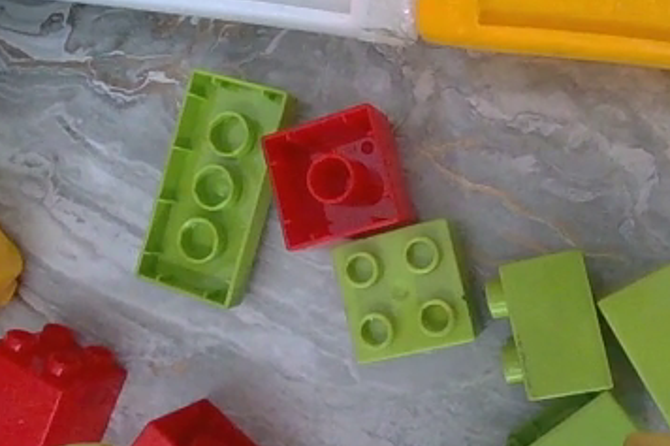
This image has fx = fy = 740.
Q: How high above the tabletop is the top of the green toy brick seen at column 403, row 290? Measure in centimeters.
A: 2.4 centimetres
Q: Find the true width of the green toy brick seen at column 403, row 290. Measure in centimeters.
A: 3.1 centimetres
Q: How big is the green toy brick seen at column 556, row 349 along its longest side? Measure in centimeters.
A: 3.1 centimetres
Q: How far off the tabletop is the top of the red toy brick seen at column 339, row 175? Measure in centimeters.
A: 2.3 centimetres
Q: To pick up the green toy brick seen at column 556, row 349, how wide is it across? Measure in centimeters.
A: 1.9 centimetres
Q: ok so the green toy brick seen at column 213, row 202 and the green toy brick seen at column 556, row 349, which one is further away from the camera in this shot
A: The green toy brick seen at column 213, row 202
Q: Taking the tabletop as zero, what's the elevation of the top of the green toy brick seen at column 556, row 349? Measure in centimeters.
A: 3.2 centimetres
